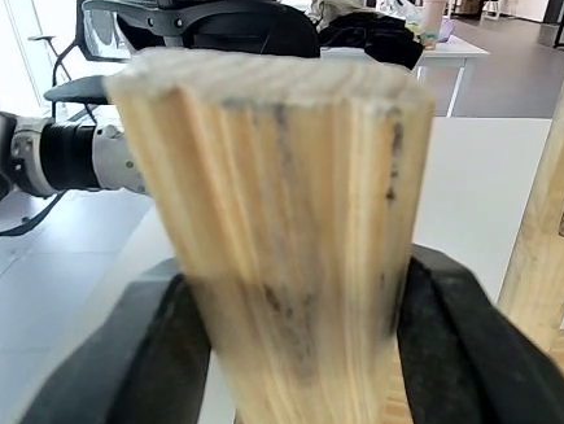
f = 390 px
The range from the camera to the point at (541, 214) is 7 inches.
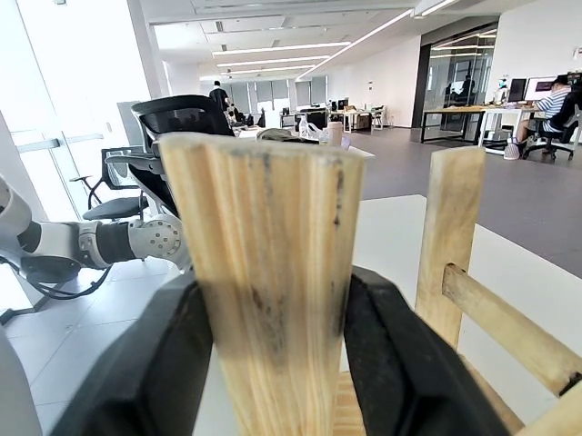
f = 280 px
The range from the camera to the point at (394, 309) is 3 inches.
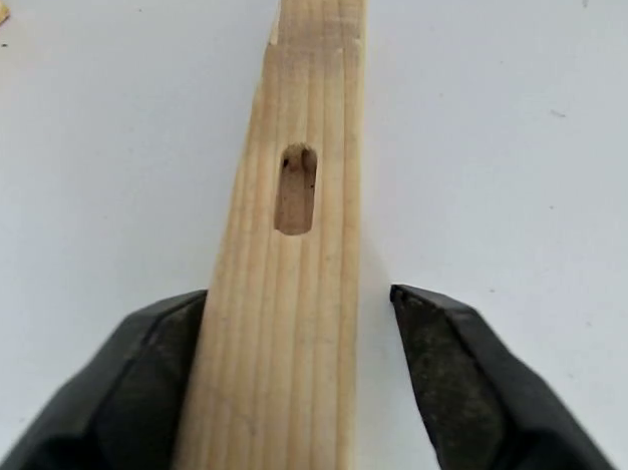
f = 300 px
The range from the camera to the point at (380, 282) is 4 inches.
